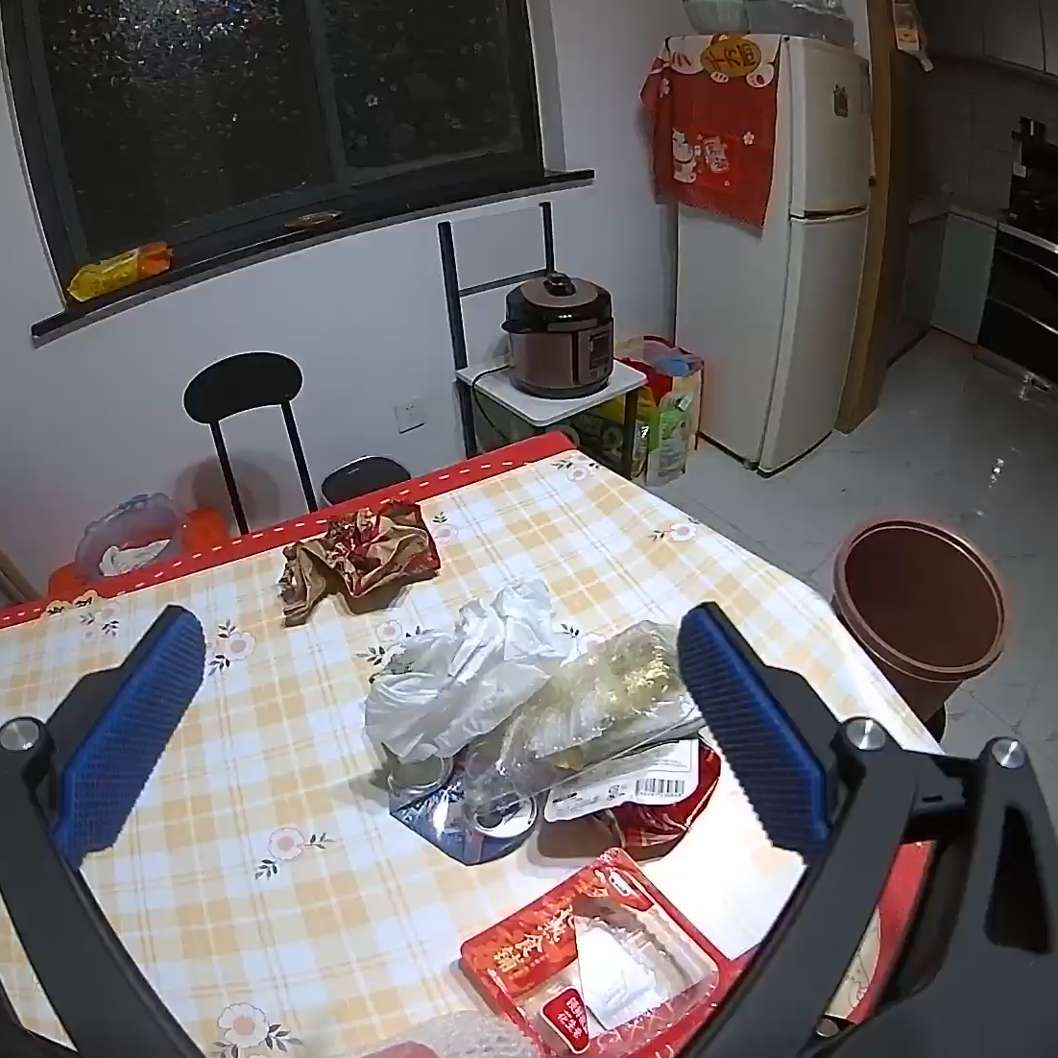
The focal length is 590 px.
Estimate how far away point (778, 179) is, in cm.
129.3
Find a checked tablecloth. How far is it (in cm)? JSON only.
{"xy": [270, 870], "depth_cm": 36.0}
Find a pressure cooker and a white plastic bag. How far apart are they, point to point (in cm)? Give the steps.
Pressure cooker: pixel (557, 332), depth ≈ 136.8 cm
White plastic bag: pixel (475, 678), depth ≈ 37.1 cm
Difference in the image plane ≈ 49.2 cm
Depth difference = 136.8 − 37.1 = 99.7 cm
Distance = √(difference in the image plane² + depth difference²) = √(49.2² + 99.7²) = 111.2 cm
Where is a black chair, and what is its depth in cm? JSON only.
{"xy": [245, 386], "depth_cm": 112.8}
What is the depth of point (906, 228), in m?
1.56
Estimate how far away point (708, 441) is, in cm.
196.5
